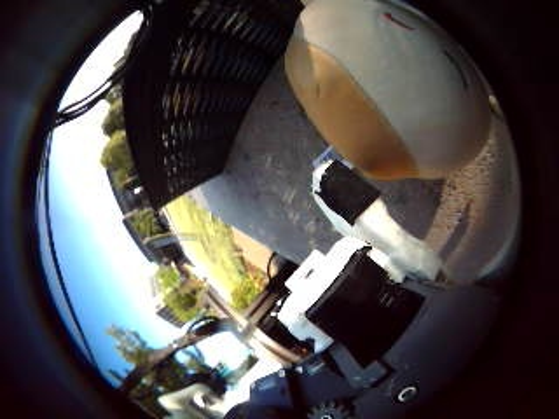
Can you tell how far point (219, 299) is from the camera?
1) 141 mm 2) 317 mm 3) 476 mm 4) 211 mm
2)

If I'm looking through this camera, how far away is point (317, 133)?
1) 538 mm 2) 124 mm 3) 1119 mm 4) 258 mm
2)

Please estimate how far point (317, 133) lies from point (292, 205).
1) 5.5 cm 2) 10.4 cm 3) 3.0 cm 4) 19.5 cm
2)

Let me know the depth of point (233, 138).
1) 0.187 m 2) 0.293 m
1)

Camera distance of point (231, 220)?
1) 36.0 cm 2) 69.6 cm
1)

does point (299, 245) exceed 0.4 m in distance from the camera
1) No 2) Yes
1)

